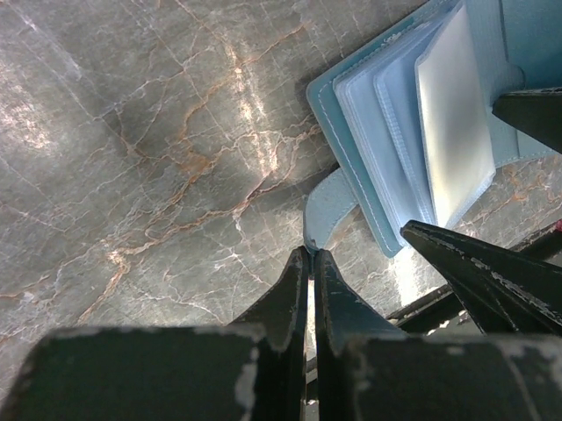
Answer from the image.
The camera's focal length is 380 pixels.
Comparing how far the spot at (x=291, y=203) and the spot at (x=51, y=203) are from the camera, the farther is the spot at (x=291, y=203).
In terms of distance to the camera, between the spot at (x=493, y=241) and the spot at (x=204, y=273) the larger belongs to the spot at (x=493, y=241).
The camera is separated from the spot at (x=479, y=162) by 0.191 meters.
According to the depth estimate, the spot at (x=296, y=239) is 0.184 meters from the camera.
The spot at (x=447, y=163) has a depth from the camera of 0.172 meters.
